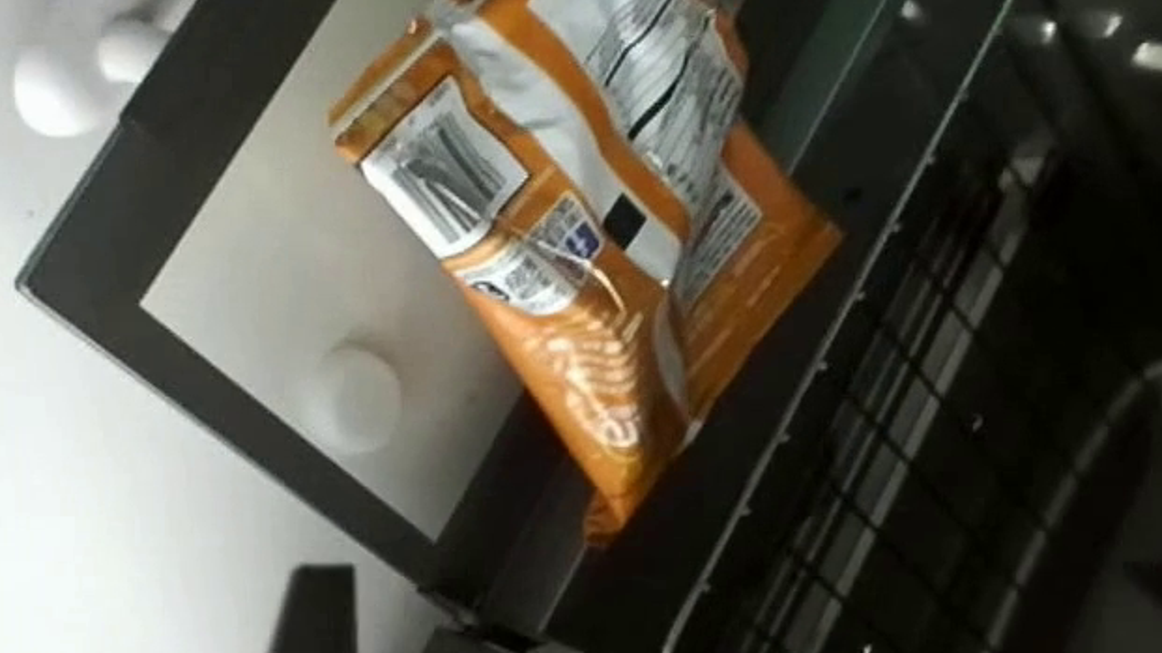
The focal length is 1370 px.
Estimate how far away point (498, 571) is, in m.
0.391
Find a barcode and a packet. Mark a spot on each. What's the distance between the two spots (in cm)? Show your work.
Barcode: pixel (442, 167), depth ≈ 31.0 cm
Packet: pixel (543, 130), depth ≈ 32.4 cm
Gap across the image ≈ 2.6 cm
Depth gap = 32.4 - 31.0 = 1.4 cm
Total distance = √(gap across the image² + depth gap²) = √(2.6² + 1.4²) = 3.0 cm
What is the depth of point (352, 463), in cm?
38.3
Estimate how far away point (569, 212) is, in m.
0.328
